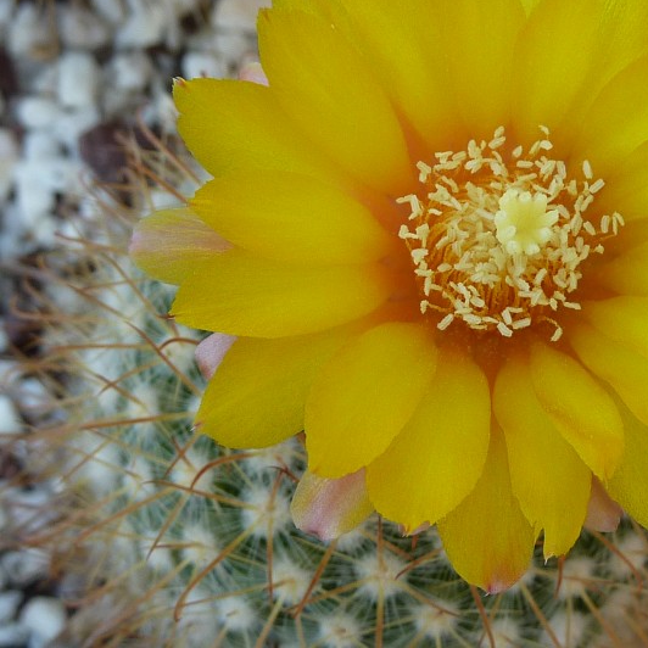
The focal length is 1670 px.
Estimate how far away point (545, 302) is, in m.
0.10
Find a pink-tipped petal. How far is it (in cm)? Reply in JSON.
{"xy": [173, 244], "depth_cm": 10.2}
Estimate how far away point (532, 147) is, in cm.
10.6
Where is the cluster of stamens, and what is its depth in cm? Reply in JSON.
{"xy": [502, 234], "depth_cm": 10.0}
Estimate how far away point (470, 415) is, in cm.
9.8
